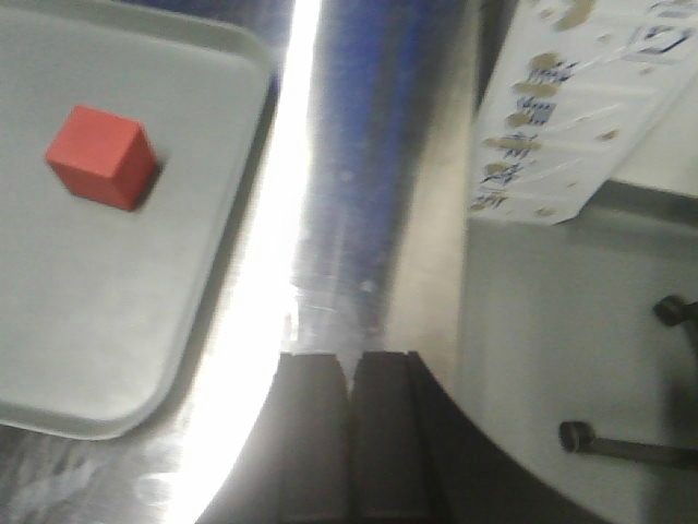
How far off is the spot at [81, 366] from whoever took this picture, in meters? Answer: 0.251
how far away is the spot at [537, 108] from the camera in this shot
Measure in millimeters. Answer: 880
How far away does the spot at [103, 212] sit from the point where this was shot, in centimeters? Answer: 28.5
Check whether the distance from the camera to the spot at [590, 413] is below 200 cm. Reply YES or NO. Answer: YES
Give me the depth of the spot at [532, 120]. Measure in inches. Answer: 35.6
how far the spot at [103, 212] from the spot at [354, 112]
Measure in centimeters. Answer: 15.7
